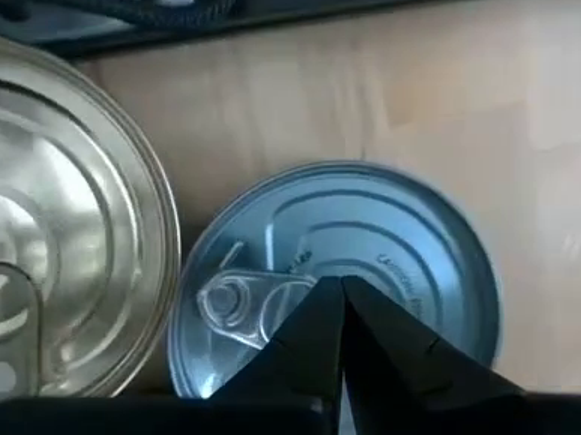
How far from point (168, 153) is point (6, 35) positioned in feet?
0.161

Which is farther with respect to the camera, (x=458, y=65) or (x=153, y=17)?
(x=458, y=65)

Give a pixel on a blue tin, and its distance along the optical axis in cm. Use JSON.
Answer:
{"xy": [395, 249], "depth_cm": 13.8}

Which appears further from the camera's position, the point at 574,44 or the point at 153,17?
the point at 574,44

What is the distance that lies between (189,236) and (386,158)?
2.56 inches

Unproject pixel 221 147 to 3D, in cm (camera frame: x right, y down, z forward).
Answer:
(-2.1, -2.1, 14.6)

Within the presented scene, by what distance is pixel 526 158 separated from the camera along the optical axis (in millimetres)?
156

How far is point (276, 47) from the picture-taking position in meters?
0.144

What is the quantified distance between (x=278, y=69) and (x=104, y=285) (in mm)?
80

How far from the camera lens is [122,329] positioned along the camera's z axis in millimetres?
136

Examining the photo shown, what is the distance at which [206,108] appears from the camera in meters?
0.144

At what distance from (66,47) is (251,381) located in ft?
0.355

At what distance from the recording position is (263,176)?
148mm

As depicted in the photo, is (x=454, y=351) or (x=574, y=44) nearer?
(x=454, y=351)

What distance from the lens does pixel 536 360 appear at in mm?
165

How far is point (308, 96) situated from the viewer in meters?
0.147

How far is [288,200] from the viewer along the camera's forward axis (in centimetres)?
13.5

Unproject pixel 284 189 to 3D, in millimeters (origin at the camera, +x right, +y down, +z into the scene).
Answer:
(-2, -8, 135)
